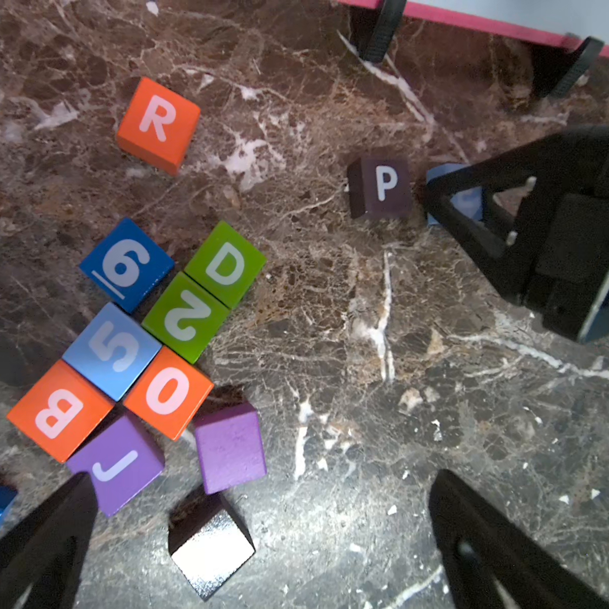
Question: sideways offset the plain purple cube at pixel (231, 448) vs gripper
In mm, please. Roughly is fine.
Answer: 14 millimetres to the left

Question: The gripper tips — how far from the dark cube at pixel (209, 546) (mm)? Roughly is fine.
Answer: 87 millimetres

Question: How far is the plain purple cube at pixel (231, 448) from me, looking through this camera (mm)? Roughly is fine.
Answer: 161 millimetres

